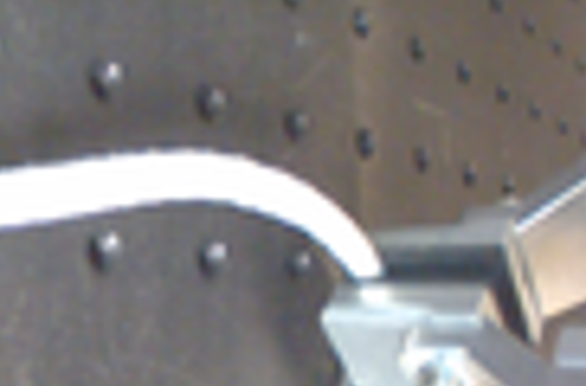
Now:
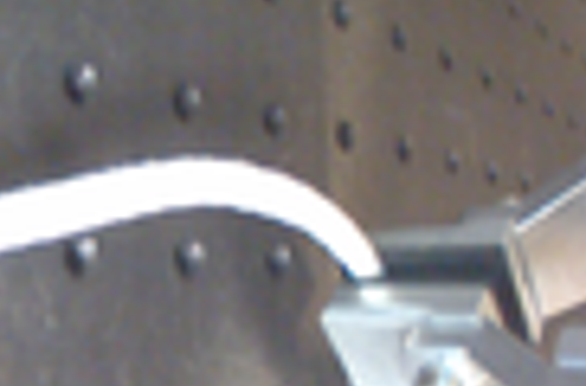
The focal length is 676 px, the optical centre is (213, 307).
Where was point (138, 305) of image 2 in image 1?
[43, 300]
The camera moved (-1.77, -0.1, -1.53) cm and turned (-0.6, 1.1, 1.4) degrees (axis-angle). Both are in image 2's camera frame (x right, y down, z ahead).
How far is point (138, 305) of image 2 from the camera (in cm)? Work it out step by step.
Same point in image 1: (43, 300)
Lens distortion: small
Without the rotation = (43, 300) rotated by (0.6, -1.1, -1.4) degrees = (29, 297)
Parallax in x = 29 - 138 = -109 px
Pixels from centre = 29 - 213 = -184 px
Depth = (focal length · move right - pixels from centre · move ahead) / parallax = (676 · (-1.77) - (-184) · (-1.53)) / (-109) = (-1196.52 - 281.52) / (-109) = -1478.04 / (-109) = 13.6 cm
